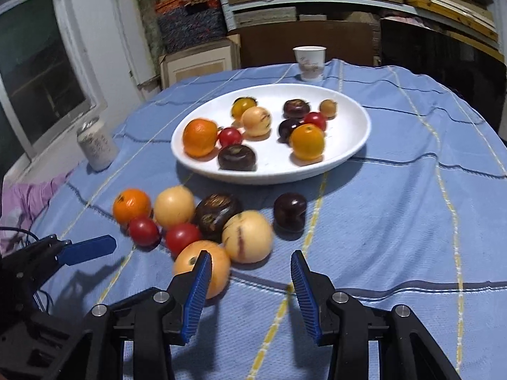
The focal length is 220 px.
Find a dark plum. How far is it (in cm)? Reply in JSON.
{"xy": [289, 211], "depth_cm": 16.2}
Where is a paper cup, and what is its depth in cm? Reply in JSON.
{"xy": [309, 59], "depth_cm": 39.7}
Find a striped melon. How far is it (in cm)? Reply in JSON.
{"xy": [247, 232], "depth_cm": 14.6}
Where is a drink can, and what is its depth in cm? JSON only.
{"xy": [97, 144], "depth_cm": 30.0}
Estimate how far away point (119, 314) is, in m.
0.069
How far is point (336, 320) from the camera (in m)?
0.068
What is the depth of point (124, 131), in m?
0.414
